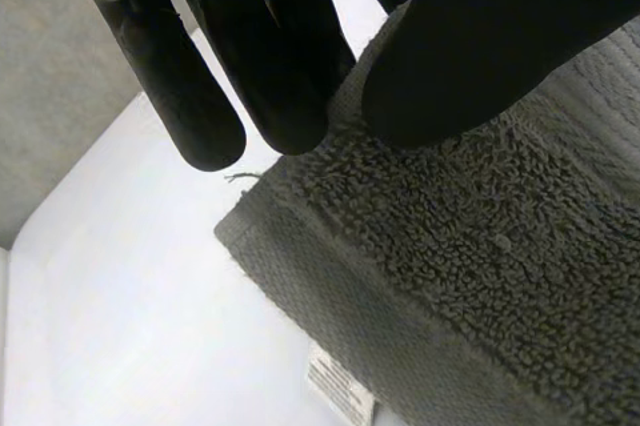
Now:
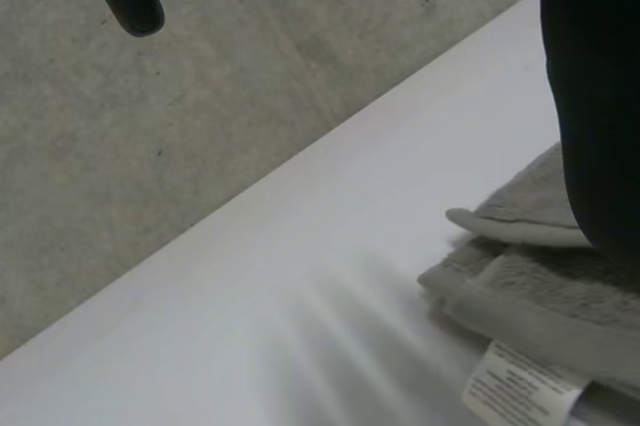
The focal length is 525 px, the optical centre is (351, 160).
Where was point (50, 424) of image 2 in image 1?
[127, 229]
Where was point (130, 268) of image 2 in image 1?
[130, 100]
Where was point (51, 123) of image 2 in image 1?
out of view
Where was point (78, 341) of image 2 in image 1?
[112, 169]
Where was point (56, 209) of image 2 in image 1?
[42, 57]
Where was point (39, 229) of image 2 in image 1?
[33, 80]
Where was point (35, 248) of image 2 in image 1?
[35, 98]
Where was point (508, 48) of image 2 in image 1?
out of view
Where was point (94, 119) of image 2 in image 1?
out of view
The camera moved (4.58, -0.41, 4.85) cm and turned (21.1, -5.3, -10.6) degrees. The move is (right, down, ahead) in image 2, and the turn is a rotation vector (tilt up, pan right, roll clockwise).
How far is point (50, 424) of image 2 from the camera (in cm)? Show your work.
Match in image 1: (127, 229)
Lens distortion: small
Without the rotation = (127, 229) rotated by (-21.1, 5.3, 10.6) degrees = (134, 394)
Shift in x = 134 − 50 = 84 px
Pixels from centre = 134 − 351 = -217 px
Depth = (focal length × move right − pixels from centre × move ahead) / shift = (525 × 4.58 − (-217) × 4.85) / 84 = (2404.5 − (-1052.45)) / 84 = 3456.95 / 84 = 41.2 cm
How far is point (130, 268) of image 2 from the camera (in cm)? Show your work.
Match in image 1: (130, 100)
Lens distortion: small
Without the rotation = (130, 100) rotated by (-21.1, 5.3, 10.6) degrees = (180, 259)
Shift in x = 180 − 130 = 50 px
Pixels from centre = 180 − 351 = -171 px
Depth = (focal length × move right − pixels from centre × move ahead) / shift = (525 × 4.58 − (-171) × 4.85) / 50 = (2404.5 − (-829.35)) / 50 = 3233.85 / 50 = 64.7 cm
